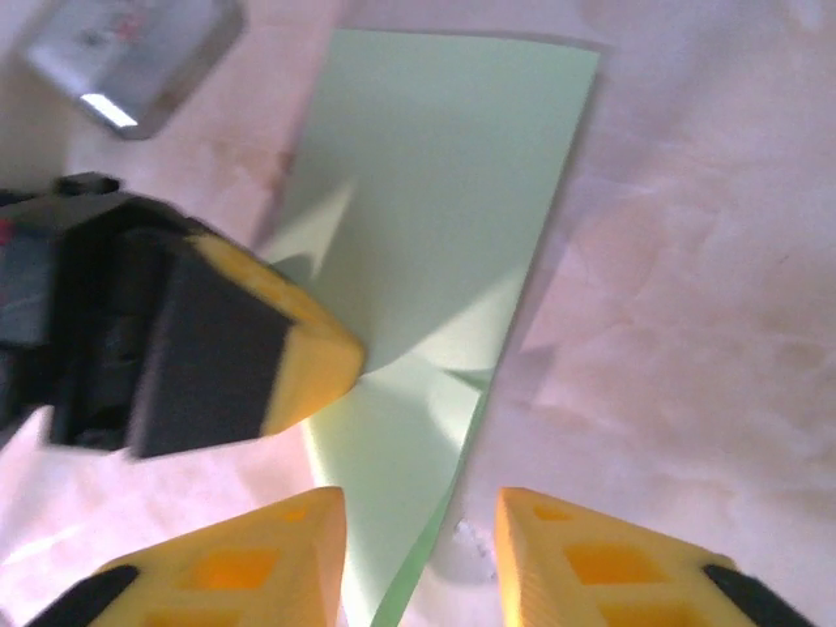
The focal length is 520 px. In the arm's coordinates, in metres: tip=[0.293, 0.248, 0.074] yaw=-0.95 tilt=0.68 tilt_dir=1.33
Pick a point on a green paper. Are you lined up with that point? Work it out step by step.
Green paper: at (436, 140)
Where the gripper would land if it went straight down: (521, 448)
Gap right in the picture ≈ -0.025 m
Gap up in the picture ≈ 0.095 m
Picture right, in the arm's axes = (cos(yaw), sin(yaw)) = (cos(-0.95), sin(-0.95)) = (0.582, -0.813)
Picture up, in the arm's axes = (-sin(yaw), cos(yaw)) = (0.813, 0.582)
Move = gap right × picture right + gap up × picture up = -0.025 × (0.582, -0.813) + 0.095 × (0.813, 0.582) = (0.063, 0.076) m
Goal = tip + move = (0.293, 0.248) + (0.063, 0.076) = (0.356, 0.324) m
Length of the move = √(0.063² + 0.076²) = 0.099 m
Lined up (within 0.02 m)? 0.099 ≥ 0.02, so no
